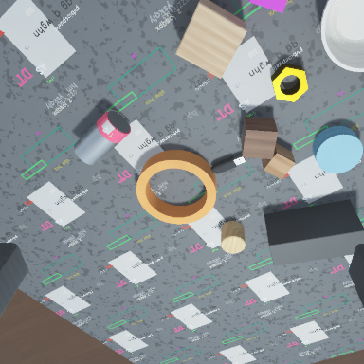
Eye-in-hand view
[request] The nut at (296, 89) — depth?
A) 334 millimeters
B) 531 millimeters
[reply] A) 334 millimeters
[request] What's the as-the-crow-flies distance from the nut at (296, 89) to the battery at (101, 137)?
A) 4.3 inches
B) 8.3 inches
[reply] B) 8.3 inches
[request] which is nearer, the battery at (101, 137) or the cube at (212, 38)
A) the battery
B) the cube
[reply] B) the cube
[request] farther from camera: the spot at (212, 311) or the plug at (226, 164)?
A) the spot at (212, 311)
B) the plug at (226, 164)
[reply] A) the spot at (212, 311)
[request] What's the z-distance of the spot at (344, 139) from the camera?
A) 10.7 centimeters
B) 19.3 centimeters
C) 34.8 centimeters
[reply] C) 34.8 centimeters
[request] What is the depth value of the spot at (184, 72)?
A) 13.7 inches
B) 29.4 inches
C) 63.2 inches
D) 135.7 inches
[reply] A) 13.7 inches
